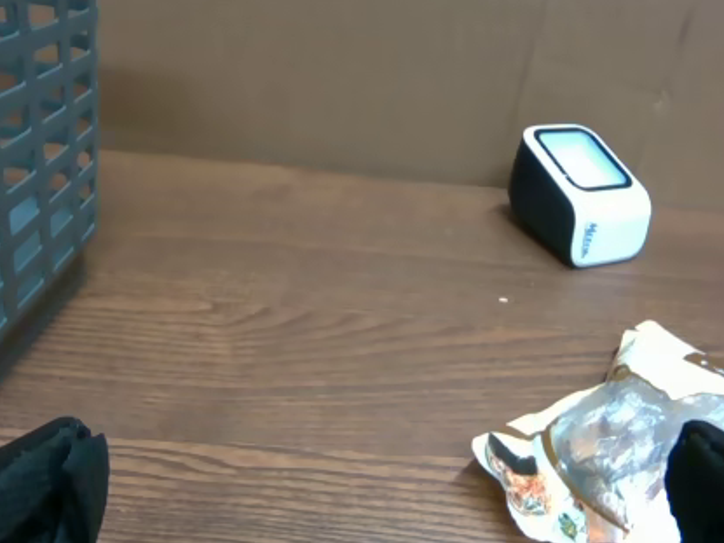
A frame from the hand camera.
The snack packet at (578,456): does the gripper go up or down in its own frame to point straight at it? Down.
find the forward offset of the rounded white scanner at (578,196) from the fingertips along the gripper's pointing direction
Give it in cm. 37.5 centimeters.
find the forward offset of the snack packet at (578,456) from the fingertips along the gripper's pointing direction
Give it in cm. 13.9 centimeters.
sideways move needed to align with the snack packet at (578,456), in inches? 4.2 inches right.
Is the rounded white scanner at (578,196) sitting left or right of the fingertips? Right.
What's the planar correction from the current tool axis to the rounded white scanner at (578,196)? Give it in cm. 17.5 centimeters right, 9.4 centimeters down.
